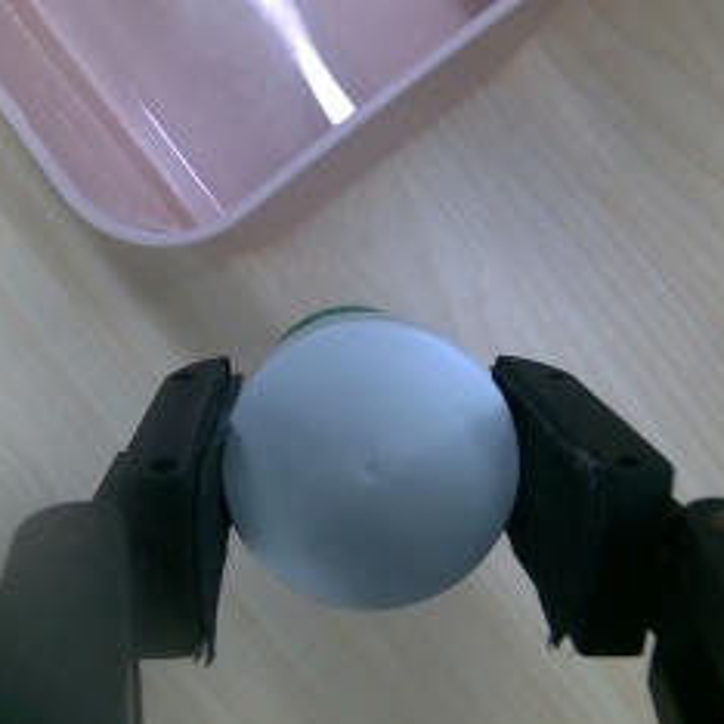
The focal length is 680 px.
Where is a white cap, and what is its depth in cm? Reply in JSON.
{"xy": [369, 465], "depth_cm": 8.7}
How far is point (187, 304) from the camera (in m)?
0.27
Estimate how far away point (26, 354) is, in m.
0.27
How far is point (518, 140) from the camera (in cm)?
25.8
